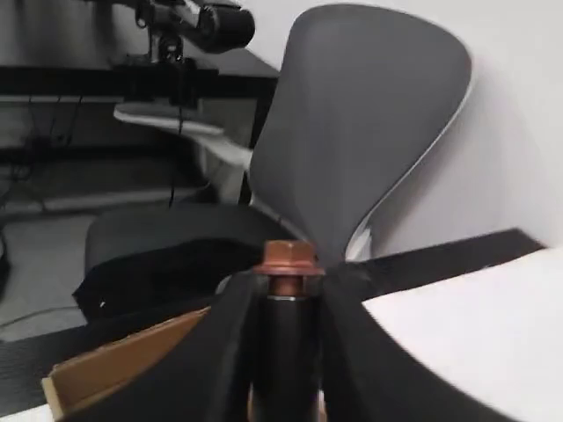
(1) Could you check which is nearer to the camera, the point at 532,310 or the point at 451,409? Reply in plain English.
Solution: Of the point at 532,310 and the point at 451,409, the one in front from the camera's view is the point at 451,409.
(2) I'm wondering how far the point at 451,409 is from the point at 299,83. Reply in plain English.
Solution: The direct distance between the point at 299,83 and the point at 451,409 works out to 91.3 cm.
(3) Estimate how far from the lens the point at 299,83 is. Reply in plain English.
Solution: From the viewpoint of this photo, the point at 299,83 is 93.5 cm away.
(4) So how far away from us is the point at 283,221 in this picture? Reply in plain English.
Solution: Relative to the camera, the point at 283,221 sits at a depth of 104.3 cm.
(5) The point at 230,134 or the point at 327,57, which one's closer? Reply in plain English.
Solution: Of the point at 327,57 and the point at 230,134, the one in front from the camera's view is the point at 327,57.
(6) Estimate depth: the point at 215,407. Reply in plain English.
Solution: The camera sees the point at 215,407 at a depth of 6.1 cm.
